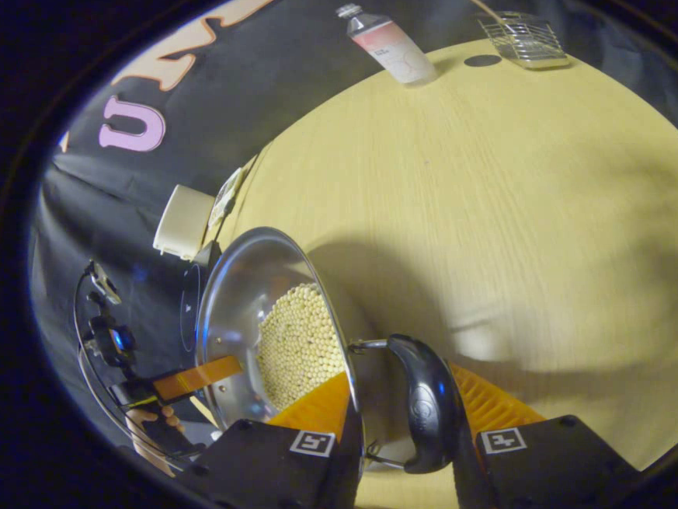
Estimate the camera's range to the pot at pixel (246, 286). The pot at pixel (246, 286) has a depth from the camera of 10.9 inches.
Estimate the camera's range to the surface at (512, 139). The surface at (512, 139) has a depth from the camera of 5.9 inches.
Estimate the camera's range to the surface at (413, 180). The surface at (413, 180) has a depth from the camera of 8.2 inches.
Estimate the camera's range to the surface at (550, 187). The surface at (550, 187) has a depth from the camera of 4.7 inches.
